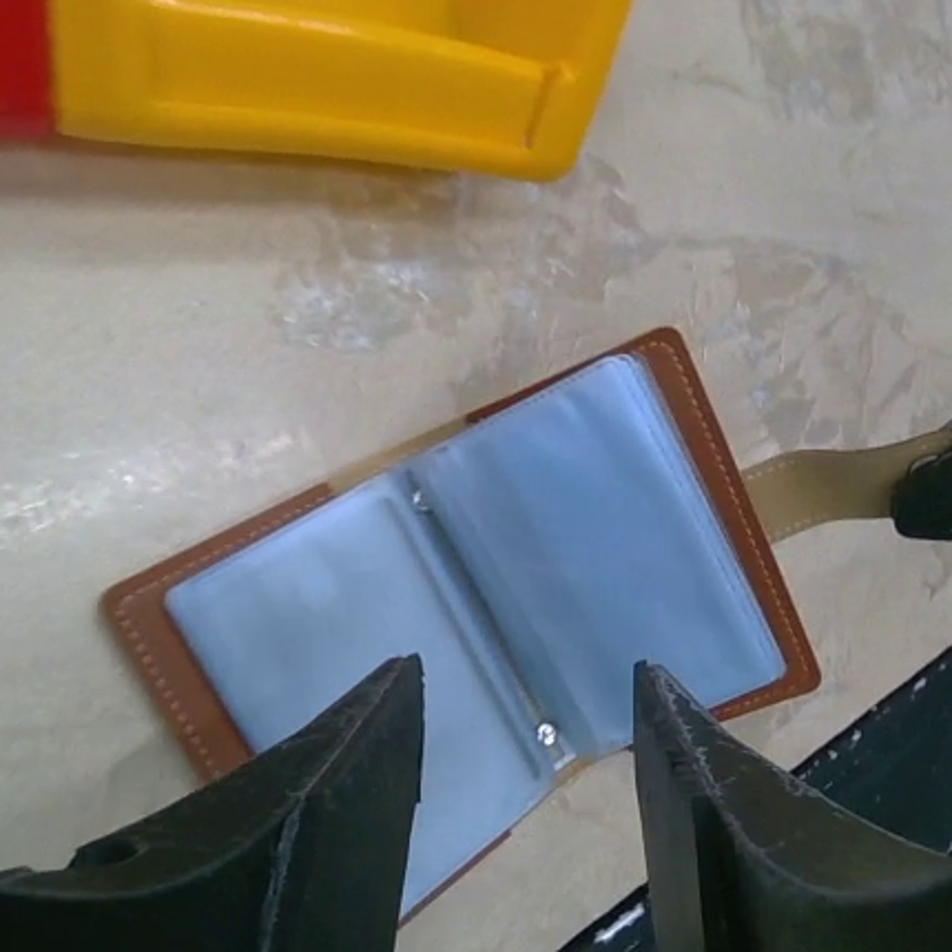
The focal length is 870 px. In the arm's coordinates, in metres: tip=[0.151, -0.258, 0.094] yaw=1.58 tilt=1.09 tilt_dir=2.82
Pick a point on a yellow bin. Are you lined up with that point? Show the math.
Yellow bin: pixel (485, 87)
Spot straight below the gripper: (365, 677)
Gap right in the image ≈ 0.007 m
Gap up in the image ≈ 0.136 m
Image right, in the arm's axes = (cos(yaw), sin(yaw)) = (cos(1.58), sin(1.58)) = (-0.009, 1.000)
Image up, in the arm's axes = (-sin(yaw), cos(yaw)) = (-1.000, -0.009)
Move = gap right * image right + gap up * image up = 0.007 * (-0.009, 1.000) + 0.136 * (-1.000, -0.009) = (-0.136, 0.006) m
Goal = tip + move = (0.151, -0.258) + (-0.136, 0.006) = (0.015, -0.252) m
Distance to move = sqrt((-0.136)^2 + 0.006^2) = 0.136 m
Lined up (within 0.02 m)? 0.136 >= 0.02, so no
